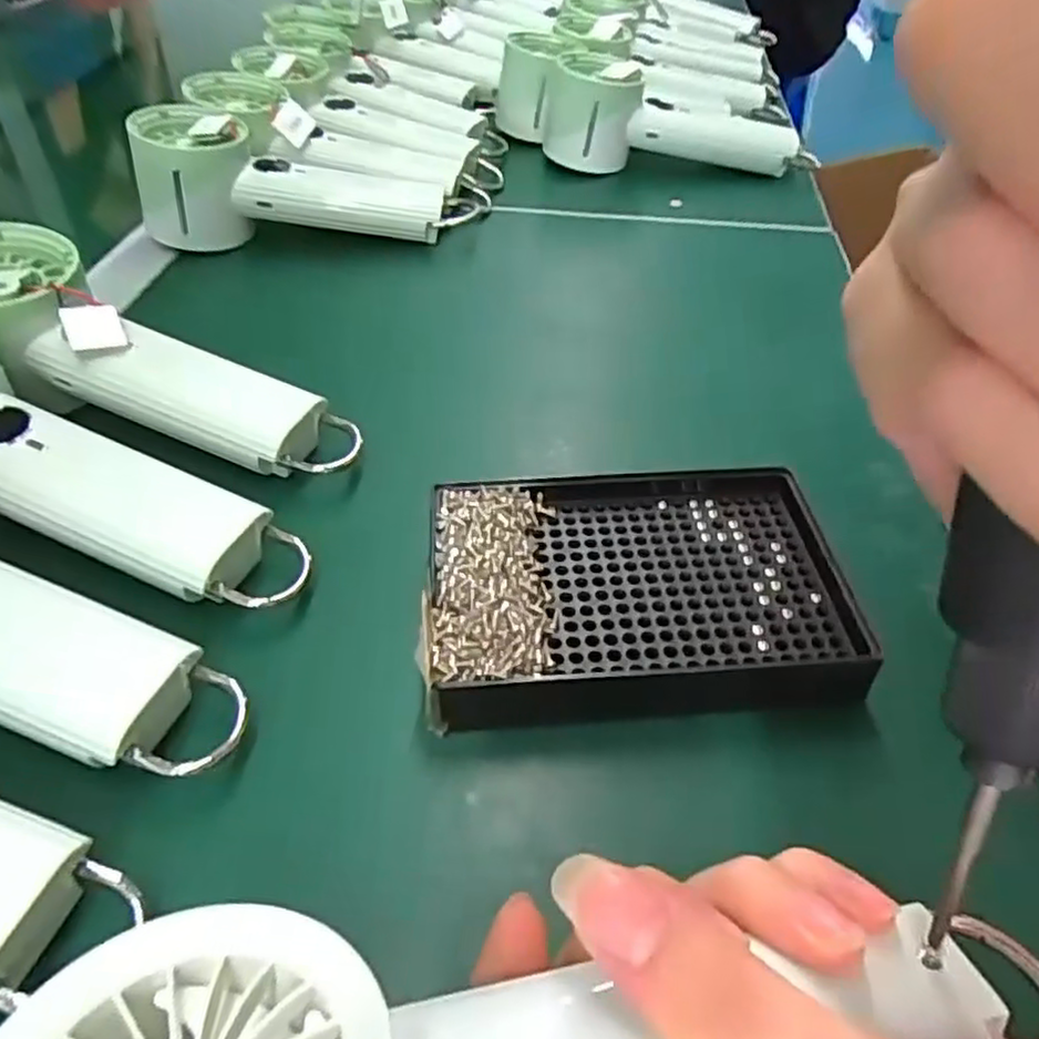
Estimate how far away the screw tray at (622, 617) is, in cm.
26.8
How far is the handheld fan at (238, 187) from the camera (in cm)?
46.5
